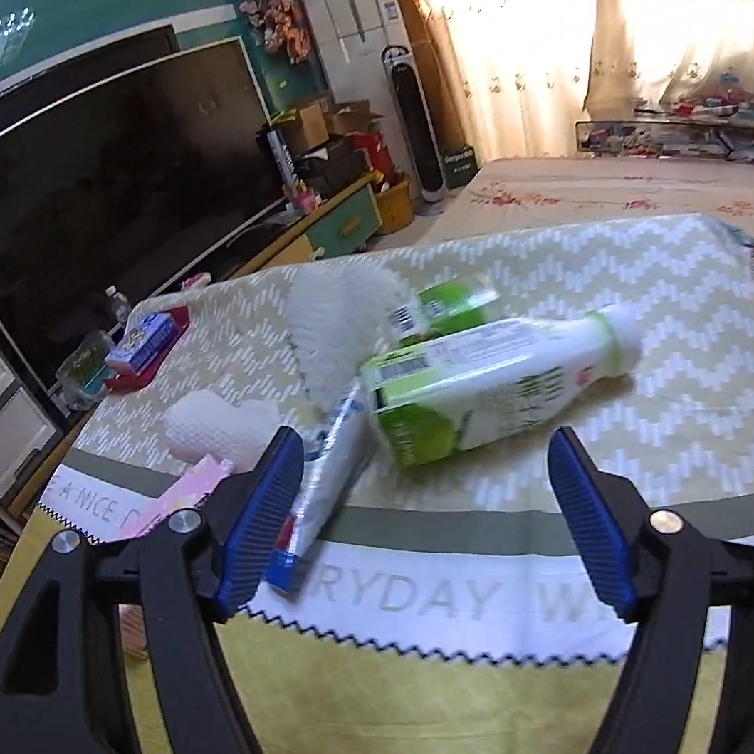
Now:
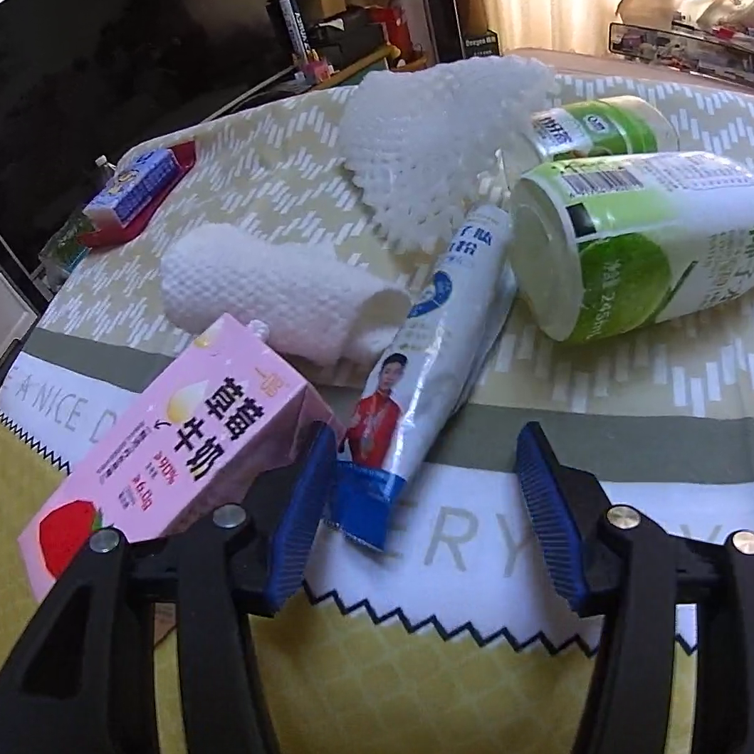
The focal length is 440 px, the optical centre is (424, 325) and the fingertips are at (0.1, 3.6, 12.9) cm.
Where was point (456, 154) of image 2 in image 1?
[351, 336]
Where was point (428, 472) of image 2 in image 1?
[317, 545]
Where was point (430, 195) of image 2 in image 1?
[333, 368]
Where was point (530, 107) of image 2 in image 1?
[385, 305]
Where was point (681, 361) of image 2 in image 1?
[489, 473]
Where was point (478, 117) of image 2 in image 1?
[361, 309]
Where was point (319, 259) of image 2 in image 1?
[258, 421]
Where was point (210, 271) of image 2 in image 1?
[193, 428]
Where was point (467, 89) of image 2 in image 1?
[355, 287]
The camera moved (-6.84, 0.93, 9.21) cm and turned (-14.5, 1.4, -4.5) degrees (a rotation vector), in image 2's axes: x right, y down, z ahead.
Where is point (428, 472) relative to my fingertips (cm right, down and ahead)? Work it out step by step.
Match in image 1: (317, 545)
Lens distortion: too large to triangulate
Estimated depth ≈ 13.2 cm
Right of the camera ≈ 0.1 cm
Down from the camera ≈ 4.6 cm
From the fingertips = (right, down, depth) − fingertips = (0.1, 4.6, 13.2) − (0.1, 3.6, 12.9) = (0.0, 1.0, 0.3) cm
Between the fingers? yes
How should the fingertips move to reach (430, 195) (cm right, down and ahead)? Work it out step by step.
Match in image 1: (333, 368)
Lens distortion: small
Corrected for the turn = (333, 368) rotated by (14.5, -1.4, 4.5) degrees = (322, 248)
Shift in x = 322 − 430 = -108 px
Pixels from centre = 322 − 424 = -102 px
Depth = (focal length × move right − pixels from centre × move ahead) / shift = (440 × (-6.84) − (-102) × 9.21) / (-108) = (-3009.6 − (-939.42)) / (-108) = -2070.18 / (-108) = 19.2 cm
Right of the camera ≈ 0.2 cm
Down from the camera ≈ -5.9 cm
From the fingertips = (right, down, depth) − fingertips = (0.2, -5.9, 19.2) − (0.1, 3.6, 12.9) = (0.1, -9.5, 6.3) cm
Between the fingers? no
